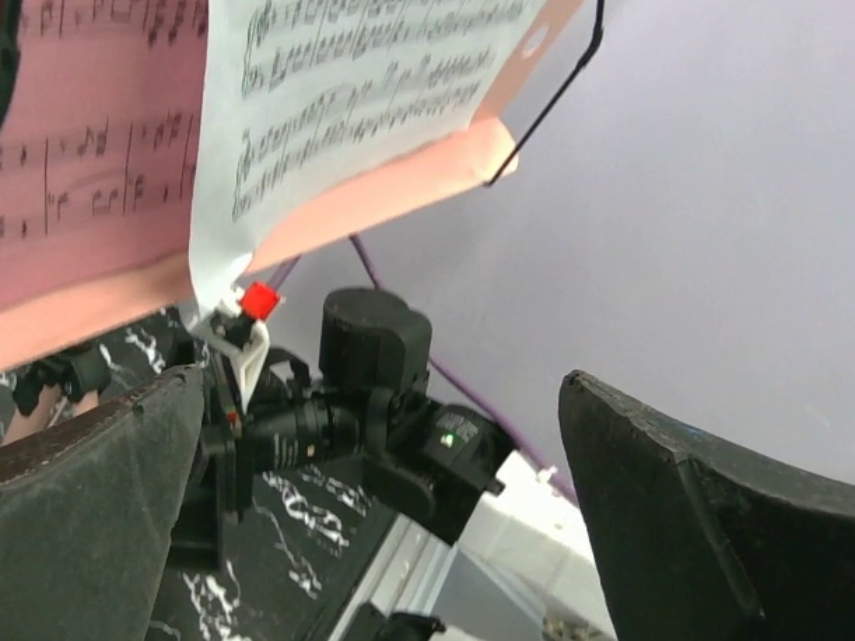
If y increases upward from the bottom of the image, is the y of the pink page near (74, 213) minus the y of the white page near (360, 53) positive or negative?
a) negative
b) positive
a

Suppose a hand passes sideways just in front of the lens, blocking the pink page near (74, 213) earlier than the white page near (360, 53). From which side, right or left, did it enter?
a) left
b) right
a

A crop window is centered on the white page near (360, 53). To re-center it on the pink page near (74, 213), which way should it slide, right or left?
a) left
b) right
a

